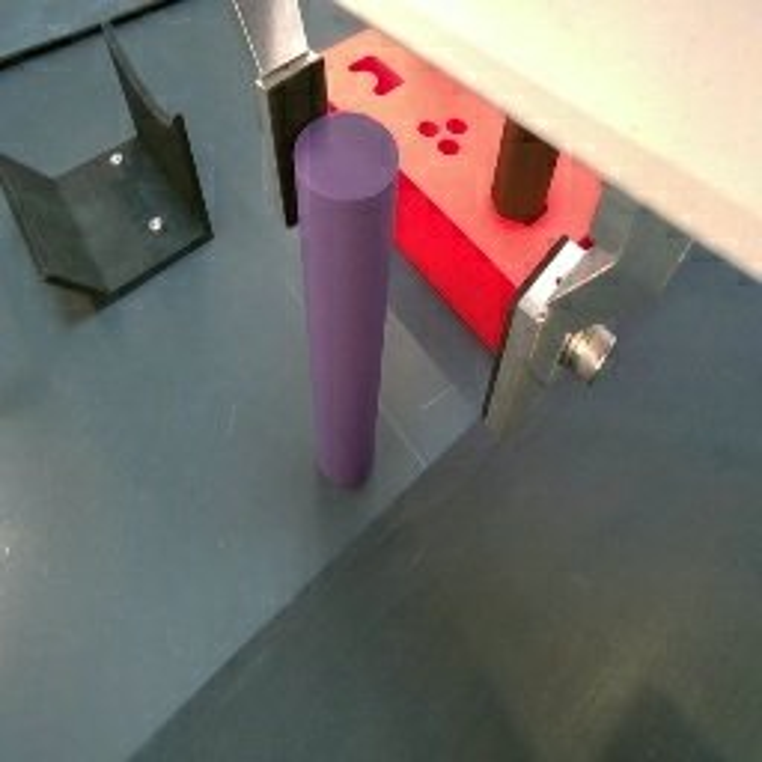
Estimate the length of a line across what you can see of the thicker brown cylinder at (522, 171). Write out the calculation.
Physical span: about 3.0 cm
Opposite edges: (498, 166), (550, 178)
Span in the image = sqrt((550 - 498)^2 + (178 - 166)^2) = 53 px
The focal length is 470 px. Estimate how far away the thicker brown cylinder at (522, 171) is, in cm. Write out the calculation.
Distance from the camera = focal length * physical span / span in the image = 470 * 3.0 / 53 = 26.6 cm
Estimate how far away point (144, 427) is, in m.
0.273
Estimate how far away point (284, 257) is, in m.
0.336
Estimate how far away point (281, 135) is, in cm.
14.4
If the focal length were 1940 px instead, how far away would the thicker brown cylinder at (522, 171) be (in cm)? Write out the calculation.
Distance from the camera = focal length * physical span / span in the image = 1940 * 3.0 / 53 = 109.8 cm
